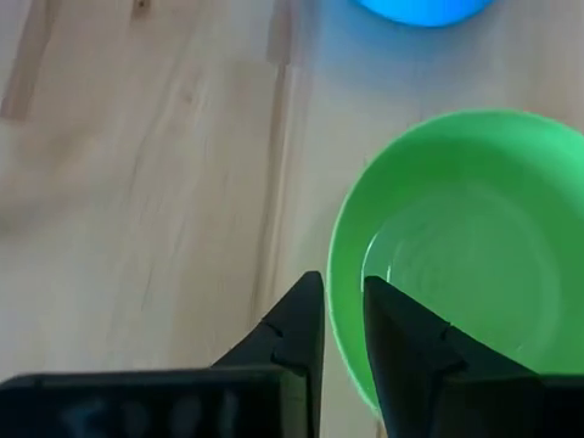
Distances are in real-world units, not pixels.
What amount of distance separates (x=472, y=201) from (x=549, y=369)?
2.95 inches

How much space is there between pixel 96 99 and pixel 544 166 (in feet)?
0.61

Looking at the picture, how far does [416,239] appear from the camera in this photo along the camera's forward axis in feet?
0.55

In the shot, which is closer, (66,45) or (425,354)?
(425,354)

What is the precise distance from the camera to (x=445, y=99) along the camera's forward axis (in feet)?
0.60

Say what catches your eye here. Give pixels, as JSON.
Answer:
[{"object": "blue bowl", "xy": [421, 10]}]

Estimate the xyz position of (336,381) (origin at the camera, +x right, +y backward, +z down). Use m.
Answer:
(0.018, -0.158, 0.066)

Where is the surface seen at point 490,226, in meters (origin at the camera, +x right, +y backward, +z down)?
(0.089, -0.172, 0.004)

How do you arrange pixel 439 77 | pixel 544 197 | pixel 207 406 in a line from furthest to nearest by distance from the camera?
pixel 439 77 > pixel 544 197 > pixel 207 406

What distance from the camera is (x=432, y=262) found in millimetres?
168

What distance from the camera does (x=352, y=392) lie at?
0.515 ft

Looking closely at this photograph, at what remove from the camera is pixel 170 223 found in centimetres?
16.8

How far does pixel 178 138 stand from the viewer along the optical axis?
0.17m

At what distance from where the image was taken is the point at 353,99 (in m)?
0.18

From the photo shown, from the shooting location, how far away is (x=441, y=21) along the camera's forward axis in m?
0.18

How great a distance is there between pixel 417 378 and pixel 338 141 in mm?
128

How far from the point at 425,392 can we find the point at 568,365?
0.12m

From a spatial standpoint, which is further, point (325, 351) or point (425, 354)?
point (325, 351)
